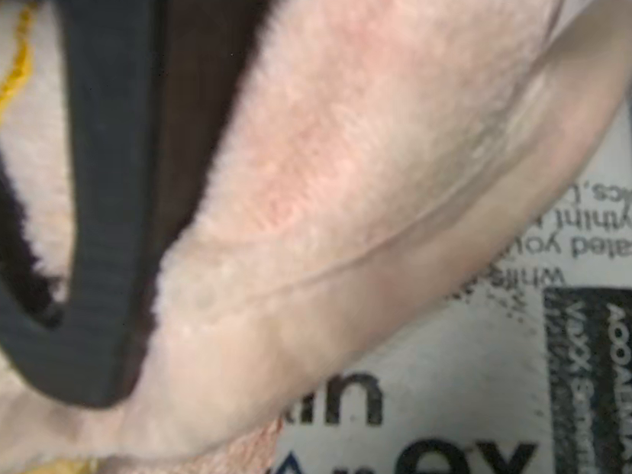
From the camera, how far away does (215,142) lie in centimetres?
6.9

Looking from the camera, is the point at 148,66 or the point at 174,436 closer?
the point at 148,66

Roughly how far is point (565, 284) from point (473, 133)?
27mm

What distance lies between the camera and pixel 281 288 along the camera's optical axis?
0.224ft

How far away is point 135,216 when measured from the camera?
68 mm

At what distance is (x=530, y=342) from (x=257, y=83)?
0.049 metres

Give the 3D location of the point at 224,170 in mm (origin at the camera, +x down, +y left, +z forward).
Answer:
(-8, 10, 69)

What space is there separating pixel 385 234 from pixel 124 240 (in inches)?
1.22

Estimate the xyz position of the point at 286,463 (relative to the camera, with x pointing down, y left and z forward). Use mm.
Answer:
(31, 3, 83)

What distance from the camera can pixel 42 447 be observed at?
0.304ft

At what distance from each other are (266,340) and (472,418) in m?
0.030

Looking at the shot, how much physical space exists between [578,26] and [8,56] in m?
0.077

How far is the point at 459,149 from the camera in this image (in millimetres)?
62

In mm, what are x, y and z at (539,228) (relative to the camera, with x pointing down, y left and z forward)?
(-1, -34, 73)

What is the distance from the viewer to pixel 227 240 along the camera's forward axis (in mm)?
71

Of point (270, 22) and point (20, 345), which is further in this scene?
point (20, 345)

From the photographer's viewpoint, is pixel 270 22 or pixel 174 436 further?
pixel 174 436

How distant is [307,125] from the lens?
0.065 meters

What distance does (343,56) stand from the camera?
62 mm

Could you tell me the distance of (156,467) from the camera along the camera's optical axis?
98mm

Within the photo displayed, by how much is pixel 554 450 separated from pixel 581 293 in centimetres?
2.1
